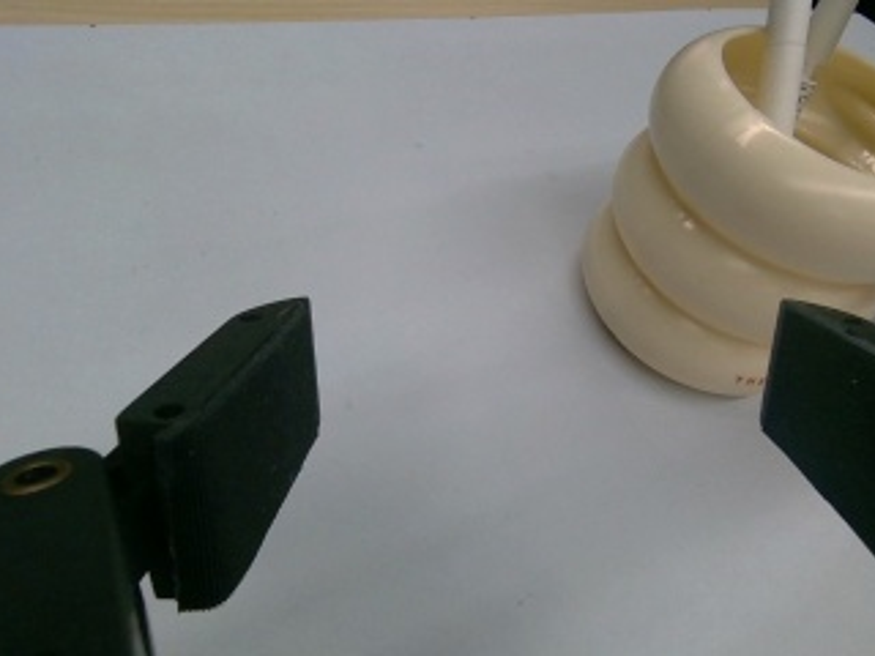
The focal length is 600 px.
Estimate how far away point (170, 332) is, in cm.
19.2
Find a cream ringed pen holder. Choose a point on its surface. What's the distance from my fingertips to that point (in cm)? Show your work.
Where the fingertips would meet: pixel (553, 367), depth ≈ 11.4 cm
Cream ringed pen holder: pixel (756, 217), depth ≈ 16.4 cm
Ahead = object depth - fingertip depth = 16.4 - 11.4 = 5.0 cm
Right of the fingertips ≈ 6.0 cm
Down from the fingertips ≈ -3.8 cm
Straight-line distance = √(ahead² + right² + down²) = √(5.0² + 6.0² + (-3.8)²) = 8.7 cm
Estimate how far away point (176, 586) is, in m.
0.069
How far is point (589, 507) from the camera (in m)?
0.189
